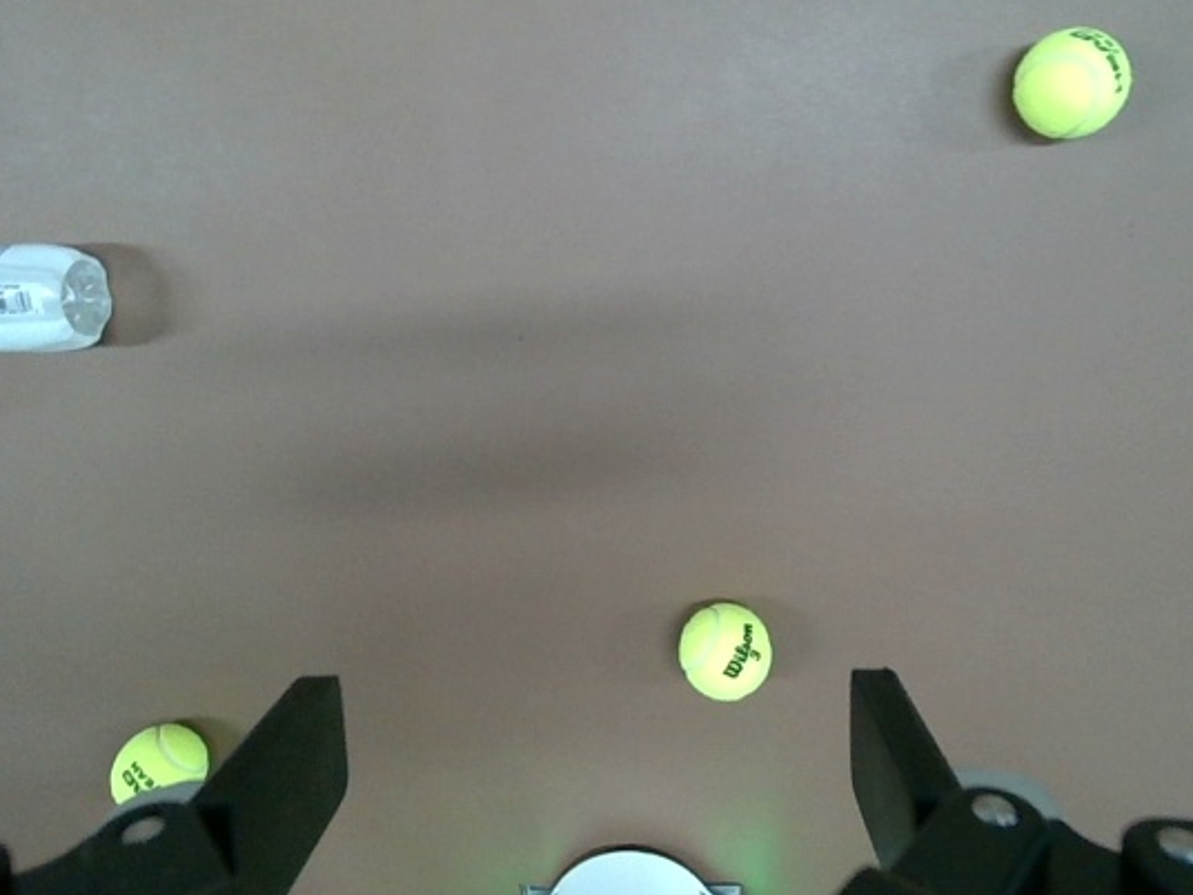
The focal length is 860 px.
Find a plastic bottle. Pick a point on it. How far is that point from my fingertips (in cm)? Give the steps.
Where the fingertips would meet: at (598, 684), depth ≈ 16.4 cm
Plastic bottle: at (16, 297), depth ≈ 56.2 cm
Forward = object depth - fingertip depth = 56.2 - 16.4 = 39.8 cm
Right of the fingertips ≈ -41.0 cm
Down from the fingertips ≈ -10.8 cm
Straight-line distance = sqrt(forward^2 + right^2 + down^2) = sqrt(39.8^2 + (-41.0)^2 + (-10.8)^2) = 58.2 cm
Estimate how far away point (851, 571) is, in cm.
66.0
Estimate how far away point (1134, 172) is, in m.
0.585
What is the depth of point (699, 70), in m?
0.582
